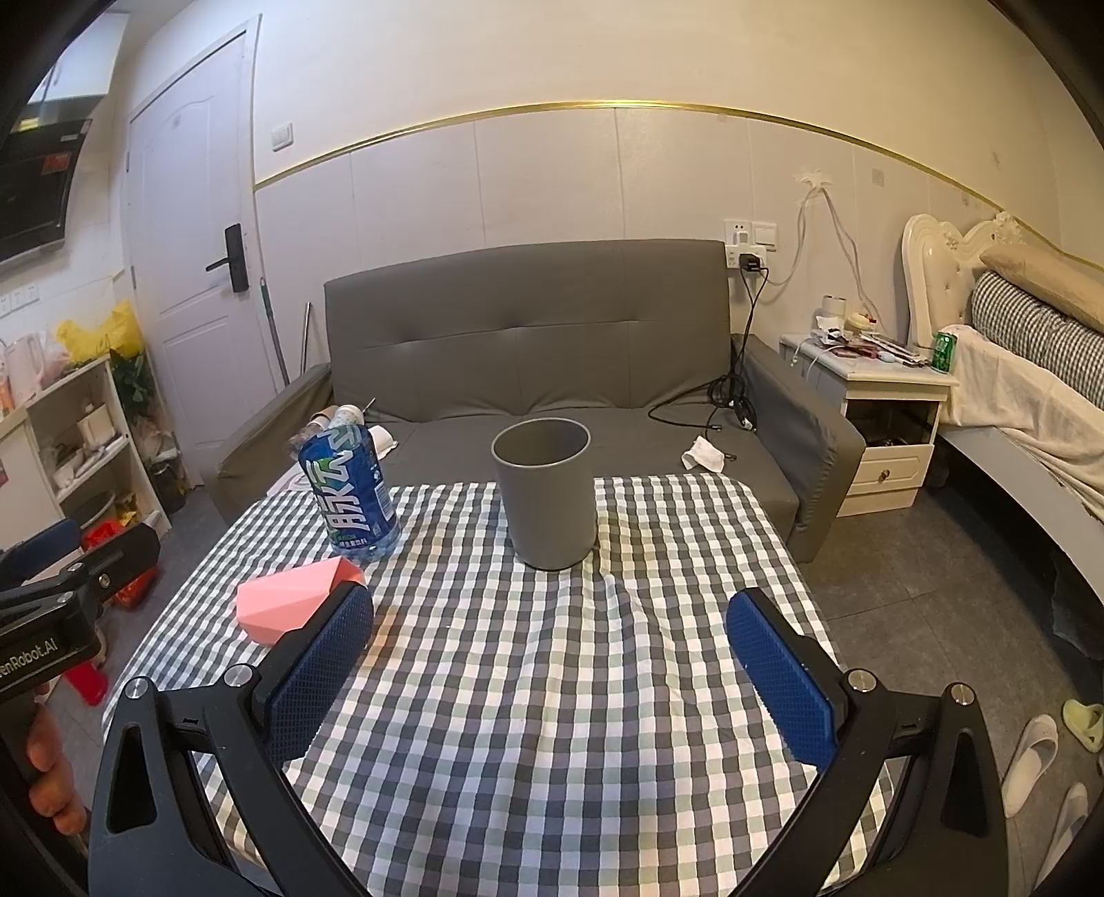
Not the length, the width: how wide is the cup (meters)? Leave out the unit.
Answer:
0.067
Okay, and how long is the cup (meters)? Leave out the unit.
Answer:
0.119
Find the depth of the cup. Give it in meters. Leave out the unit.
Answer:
0.289
